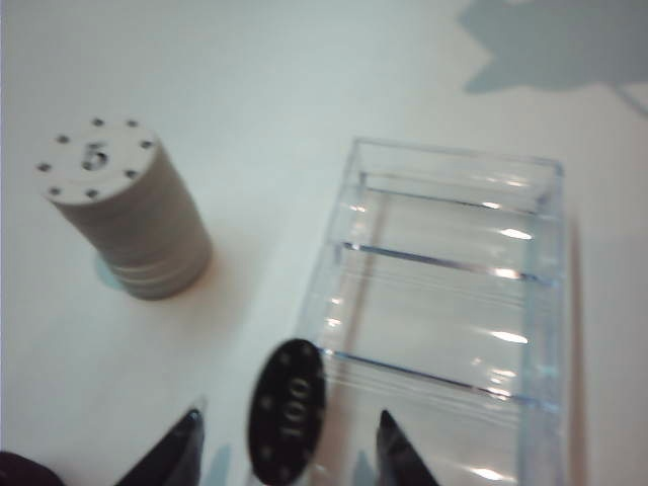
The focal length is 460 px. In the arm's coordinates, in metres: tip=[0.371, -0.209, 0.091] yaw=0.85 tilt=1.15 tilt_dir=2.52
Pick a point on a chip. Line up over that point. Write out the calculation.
Chip: at (287, 409)
Going straight down, the gripper lands at: (335, 475)
Error right in the image: about -0.007 m
Error up in the image: about 0.010 m
Image right, in the arm's axes = (cos(yaw), sin(yaw)) = (cos(0.85), sin(0.85)) = (0.660, 0.751)
Image up, in the arm's axes = (-sin(yaw), cos(yaw)) = (-0.751, 0.660)
Move = error right * image right + error up * image up = -0.007 * (0.660, 0.751) + 0.010 * (-0.751, 0.660) = (-0.012, 0.001) m
Target = tip + move = (0.371, -0.209) + (-0.012, 0.001) = (0.359, -0.208) m
Length of the move = sqrt((-0.012)^2 + 0.001^2) = 0.012 m
Lined up before moving (within 0.02 m)? 0.012 < 0.02, so yes
